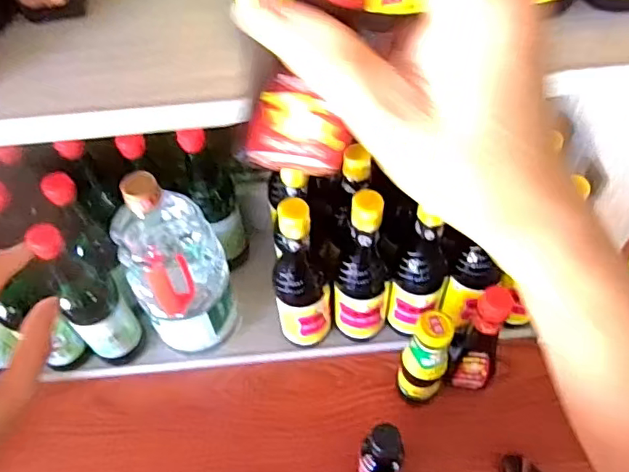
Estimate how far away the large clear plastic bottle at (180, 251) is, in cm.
59.8
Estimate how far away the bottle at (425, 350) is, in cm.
61.8
